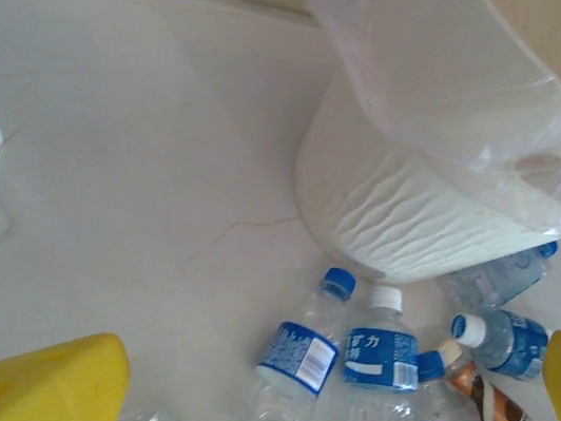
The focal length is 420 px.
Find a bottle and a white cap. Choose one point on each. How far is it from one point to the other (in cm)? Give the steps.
Bottle: pixel (297, 363), depth ≈ 32.2 cm
White cap: pixel (384, 295), depth ≈ 38.9 cm
Gap across the image ≈ 8.5 cm
Depth gap = 38.9 - 32.2 = 6.7 cm
Straight-line distance = √(gap across the image² + depth gap²) = √(8.5² + 6.7²) = 10.8 cm
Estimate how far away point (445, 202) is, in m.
0.260
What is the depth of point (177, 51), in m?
0.468
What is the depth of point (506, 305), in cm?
49.0
